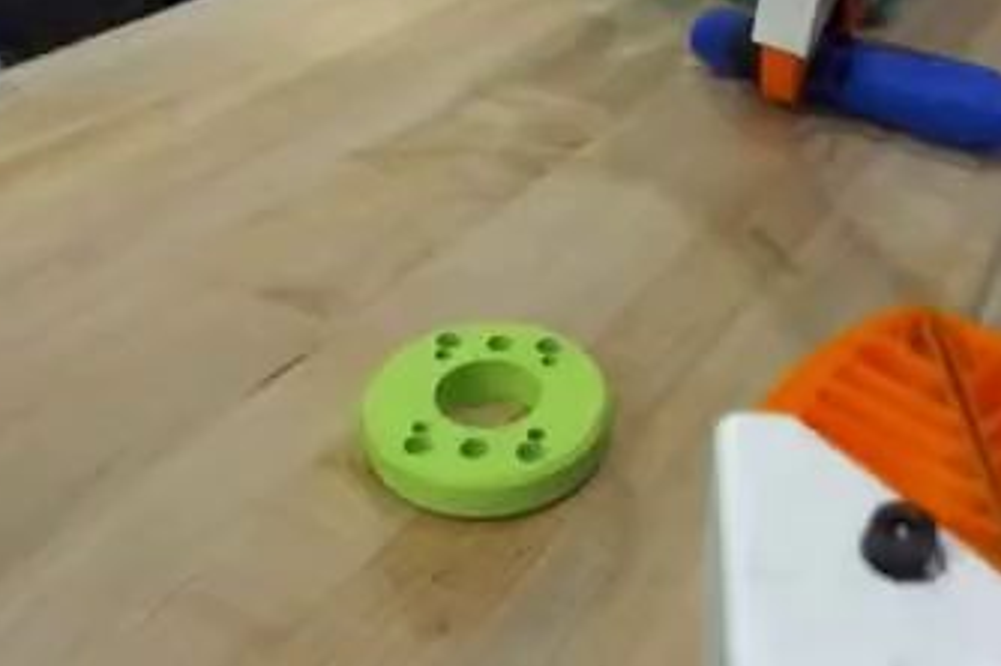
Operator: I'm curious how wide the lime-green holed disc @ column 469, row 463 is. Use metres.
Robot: approx. 0.085 meters
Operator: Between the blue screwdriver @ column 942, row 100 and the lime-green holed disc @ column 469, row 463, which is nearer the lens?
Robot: the lime-green holed disc
